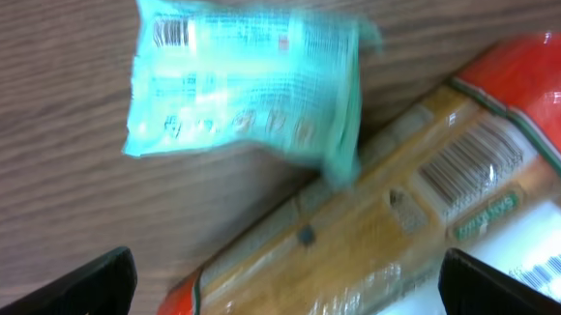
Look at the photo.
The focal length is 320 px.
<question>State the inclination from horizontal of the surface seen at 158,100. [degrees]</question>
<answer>6 deg</answer>
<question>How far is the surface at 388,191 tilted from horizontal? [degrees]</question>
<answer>44 deg</answer>
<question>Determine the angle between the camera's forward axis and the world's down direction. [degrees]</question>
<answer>16 deg</answer>
